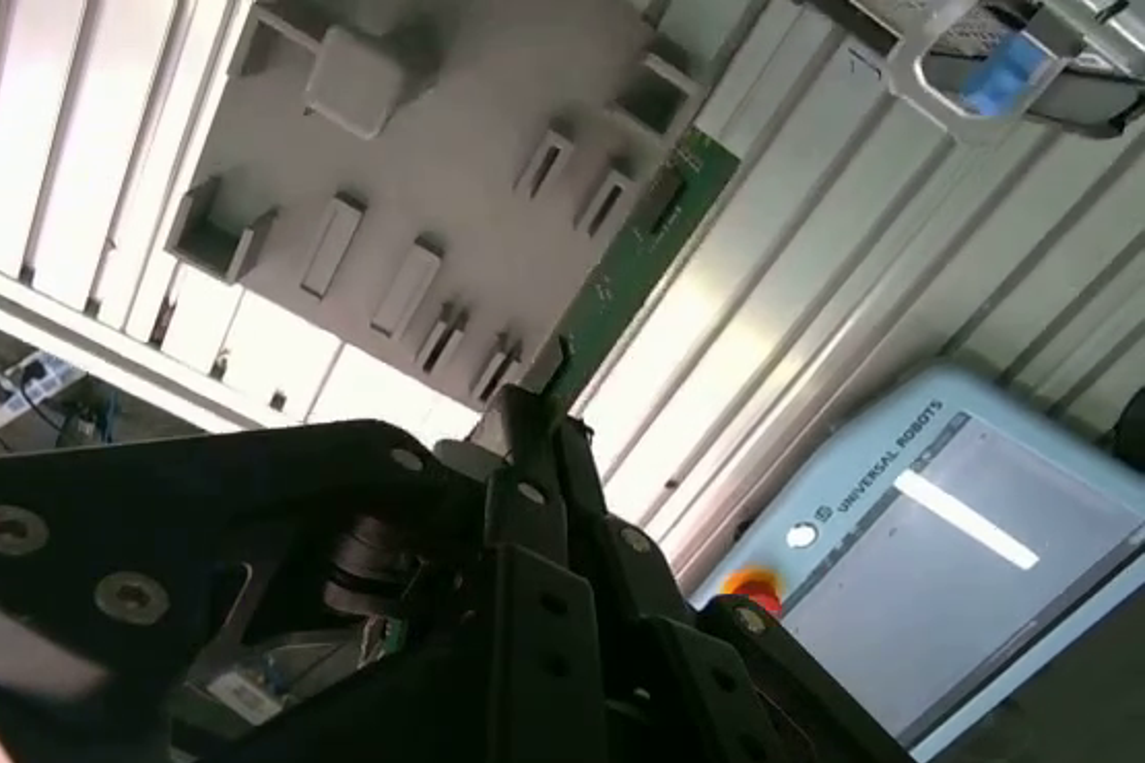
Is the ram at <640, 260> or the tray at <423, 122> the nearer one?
the ram

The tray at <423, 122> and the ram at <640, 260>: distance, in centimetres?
28.2 cm

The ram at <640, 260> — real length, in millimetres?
51 mm

